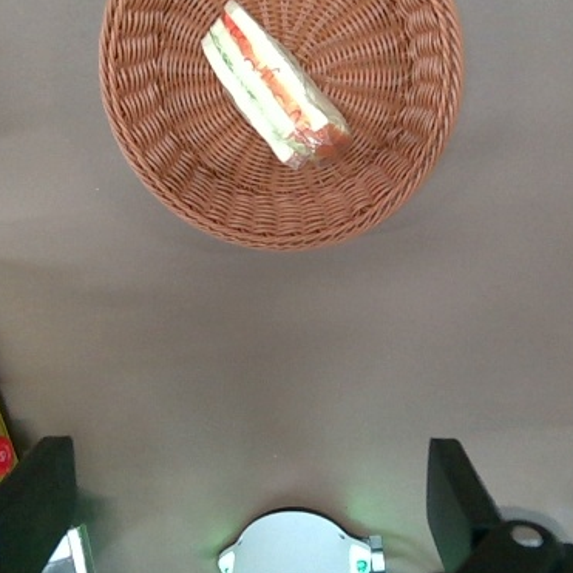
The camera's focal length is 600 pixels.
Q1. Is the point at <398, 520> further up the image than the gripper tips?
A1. No

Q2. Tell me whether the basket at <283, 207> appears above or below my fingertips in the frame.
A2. Above

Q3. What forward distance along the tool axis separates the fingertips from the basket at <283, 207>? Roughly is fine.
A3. Approx. 40 centimeters

